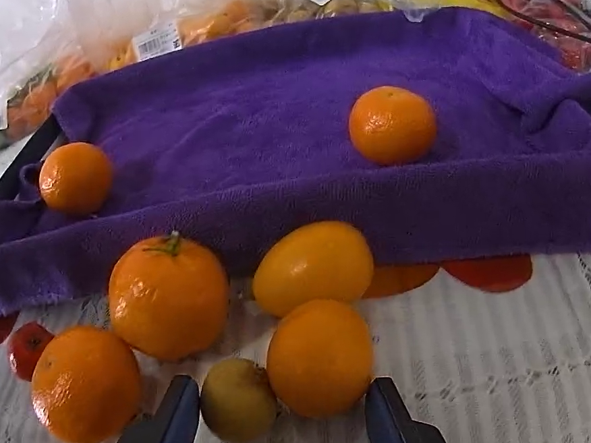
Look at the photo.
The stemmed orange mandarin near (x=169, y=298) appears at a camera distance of 12.7 cm.
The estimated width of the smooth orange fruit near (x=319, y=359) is 2.9 cm.
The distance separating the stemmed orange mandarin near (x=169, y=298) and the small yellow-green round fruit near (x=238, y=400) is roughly 4.0 cm.
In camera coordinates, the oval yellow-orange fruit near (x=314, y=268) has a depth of 12.7 cm.
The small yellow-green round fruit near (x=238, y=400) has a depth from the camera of 10.9 cm.
